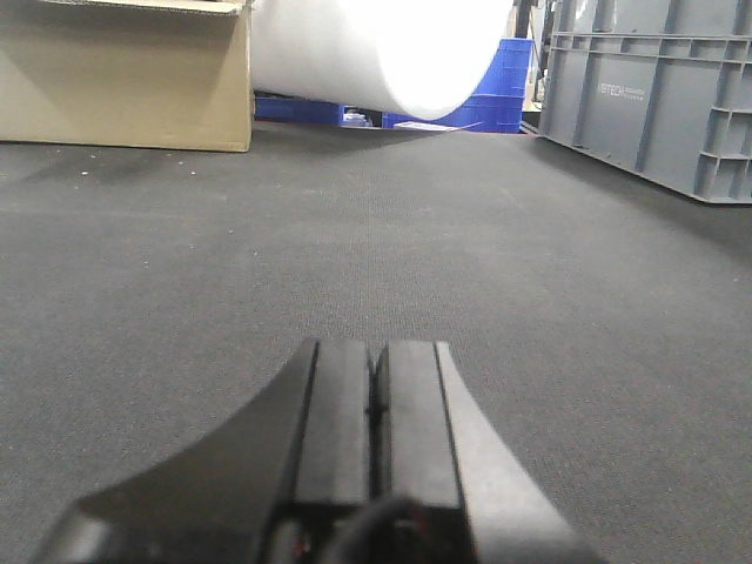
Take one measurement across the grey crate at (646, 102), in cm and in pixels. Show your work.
Physical span ≈ 22.2 cm
Edges: (645, 176), (648, 36)
Span in the image = sqrt((648 - 645)^2 + (176 - 36)^2) = 140 px
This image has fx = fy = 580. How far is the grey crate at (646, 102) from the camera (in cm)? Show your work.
Distance from the camera = focal length * physical span / span in the image = 580 * 22.2 / 140 = 92.0 cm
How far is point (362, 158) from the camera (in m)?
1.029
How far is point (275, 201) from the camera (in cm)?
74.1
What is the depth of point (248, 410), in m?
0.086
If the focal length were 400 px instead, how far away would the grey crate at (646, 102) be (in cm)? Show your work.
Distance from the camera = focal length * physical span / span in the image = 400 * 22.2 / 140 = 63.4 cm
